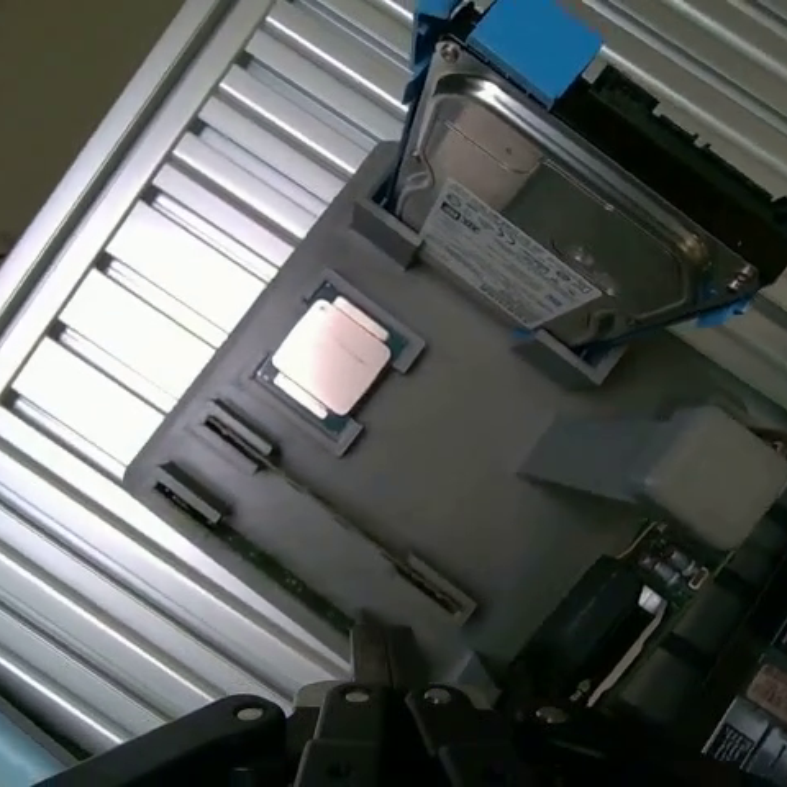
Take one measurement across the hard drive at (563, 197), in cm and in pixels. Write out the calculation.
Real size ~ 10.0 cm
Endpoints: (422, 92), (715, 311)
Apparent size = sqrt((715 - 422)**2 + (311 - 92)**2) = 366 px
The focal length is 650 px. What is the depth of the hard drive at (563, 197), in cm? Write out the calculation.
Depth = focal length * real size / apparent size = 650 * 10.0 / 366 = 17.8 cm
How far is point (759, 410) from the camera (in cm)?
30.9
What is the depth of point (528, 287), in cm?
23.7
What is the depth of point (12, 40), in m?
1.13
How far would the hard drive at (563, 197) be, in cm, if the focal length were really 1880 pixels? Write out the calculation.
Depth = focal length * real size / apparent size = 1880 * 10.0 / 366 = 51.4 cm
